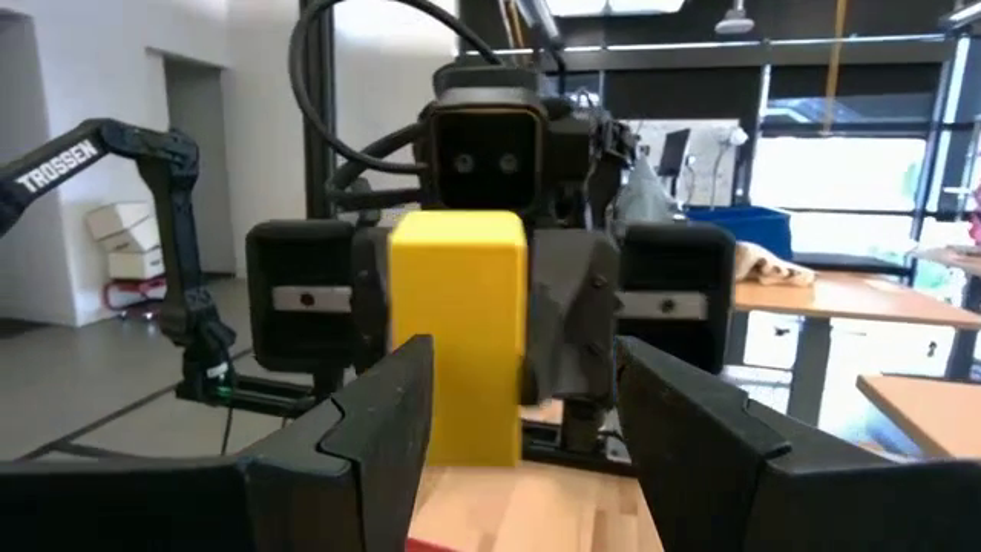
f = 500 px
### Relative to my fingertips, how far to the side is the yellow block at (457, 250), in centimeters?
left 1.7 cm

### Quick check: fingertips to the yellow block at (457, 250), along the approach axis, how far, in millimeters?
13 mm

